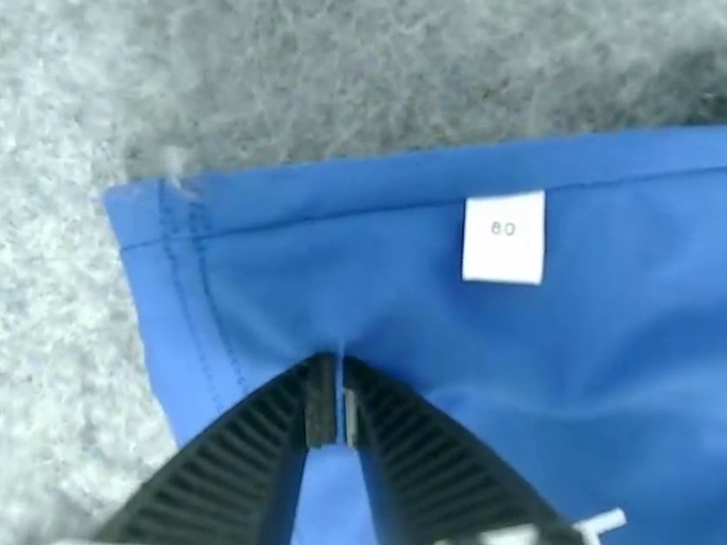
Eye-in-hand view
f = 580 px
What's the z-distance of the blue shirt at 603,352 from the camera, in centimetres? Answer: It's 11.8cm away.
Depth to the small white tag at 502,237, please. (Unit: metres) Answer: I'd estimate 0.109m.
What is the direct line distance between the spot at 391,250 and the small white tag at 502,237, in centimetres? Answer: Roughly 2.1cm in a straight line.
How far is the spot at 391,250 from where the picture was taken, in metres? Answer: 0.113m or so.
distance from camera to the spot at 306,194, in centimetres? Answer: About 10.8cm.
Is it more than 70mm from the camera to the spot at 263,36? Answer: Yes.
